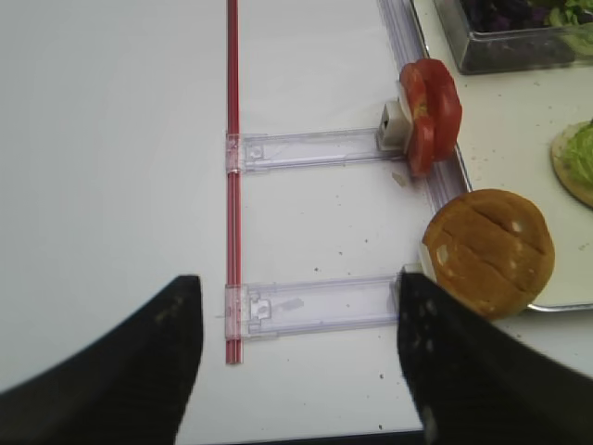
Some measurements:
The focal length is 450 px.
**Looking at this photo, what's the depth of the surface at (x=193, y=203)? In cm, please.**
About 36.5 cm from the camera.

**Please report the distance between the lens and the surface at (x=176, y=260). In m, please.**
0.341 m.

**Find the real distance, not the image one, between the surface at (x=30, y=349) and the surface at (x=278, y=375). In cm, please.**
Estimated: 17.1 cm.

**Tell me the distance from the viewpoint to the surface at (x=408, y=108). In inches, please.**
About 13.5 in.

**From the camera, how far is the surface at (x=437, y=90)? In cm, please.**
Estimated at 32.4 cm.

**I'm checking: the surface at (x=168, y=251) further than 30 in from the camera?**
No

